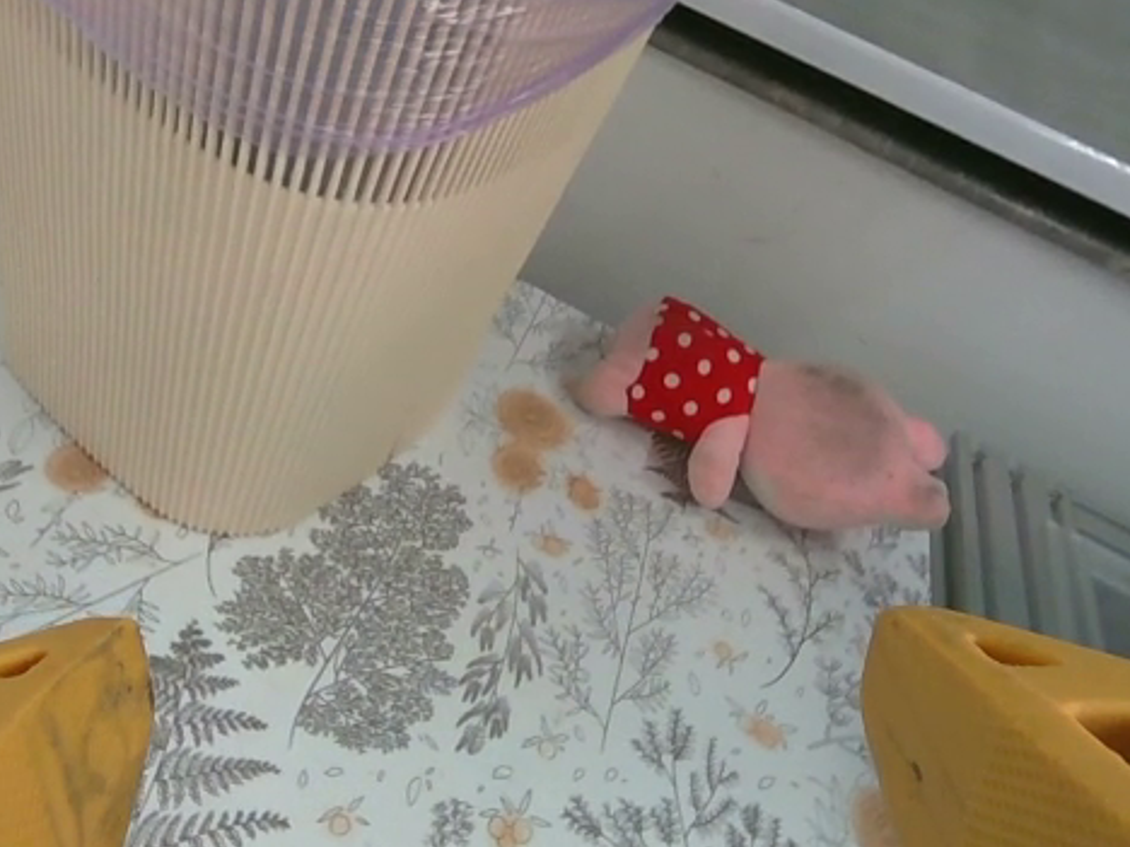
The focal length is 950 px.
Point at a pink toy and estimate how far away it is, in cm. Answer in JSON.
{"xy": [822, 445], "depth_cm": 51.2}
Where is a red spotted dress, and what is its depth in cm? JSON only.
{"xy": [699, 377], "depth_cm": 53.8}
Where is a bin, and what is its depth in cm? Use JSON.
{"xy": [295, 88], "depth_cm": 27.8}
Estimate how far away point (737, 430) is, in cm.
53.3
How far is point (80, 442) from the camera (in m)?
0.430
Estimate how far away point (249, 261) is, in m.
0.326
